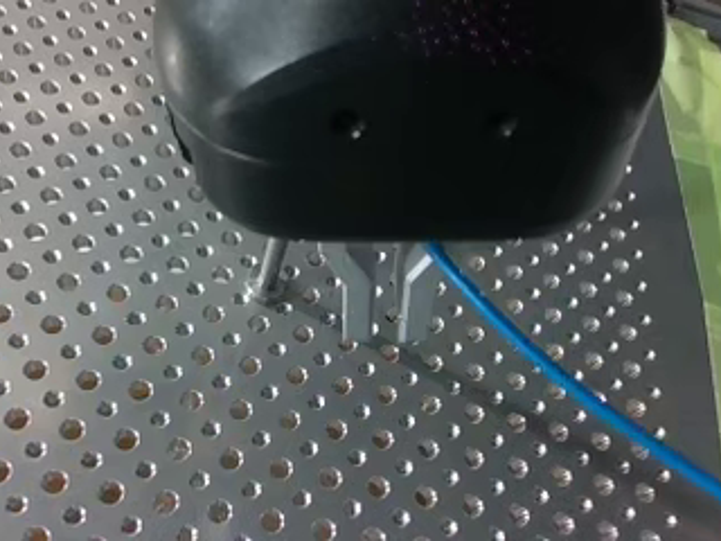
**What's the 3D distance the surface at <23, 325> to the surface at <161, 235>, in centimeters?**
Somewhere around 6.9 centimeters.

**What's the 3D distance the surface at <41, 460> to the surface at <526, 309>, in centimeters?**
Somewhere around 22.3 centimeters.

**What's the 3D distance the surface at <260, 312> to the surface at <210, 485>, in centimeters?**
Somewhere around 7.7 centimeters.

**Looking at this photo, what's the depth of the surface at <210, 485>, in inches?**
Somewhere near 10.1 inches.

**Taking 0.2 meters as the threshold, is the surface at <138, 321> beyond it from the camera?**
Yes.

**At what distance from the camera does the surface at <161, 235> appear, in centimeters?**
I'd estimate 30.5 centimeters.

